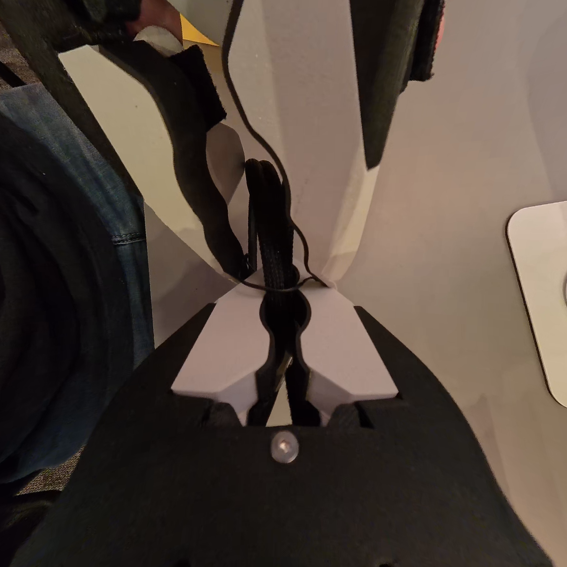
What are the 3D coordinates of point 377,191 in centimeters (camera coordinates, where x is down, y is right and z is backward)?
(-10.7, 11.0, -27.6)

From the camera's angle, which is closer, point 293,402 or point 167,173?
point 167,173

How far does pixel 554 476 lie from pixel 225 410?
0.40m

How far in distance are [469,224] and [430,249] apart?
56 mm

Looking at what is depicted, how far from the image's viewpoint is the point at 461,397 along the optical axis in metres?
0.26

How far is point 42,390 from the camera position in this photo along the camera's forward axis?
22.1 centimetres

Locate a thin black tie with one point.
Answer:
(276,288)

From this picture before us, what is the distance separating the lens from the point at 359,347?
0.253ft

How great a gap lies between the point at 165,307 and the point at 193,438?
231 millimetres

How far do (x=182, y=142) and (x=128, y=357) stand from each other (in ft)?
0.93

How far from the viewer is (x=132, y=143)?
74 mm

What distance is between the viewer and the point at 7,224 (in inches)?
8.52

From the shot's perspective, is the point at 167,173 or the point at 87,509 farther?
the point at 167,173

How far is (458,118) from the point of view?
28.8 cm

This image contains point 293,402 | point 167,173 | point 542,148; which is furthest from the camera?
point 542,148

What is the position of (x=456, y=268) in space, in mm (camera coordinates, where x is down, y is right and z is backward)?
(-17, 197, -270)

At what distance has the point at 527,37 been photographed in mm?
301

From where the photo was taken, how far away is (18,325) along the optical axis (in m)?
0.20
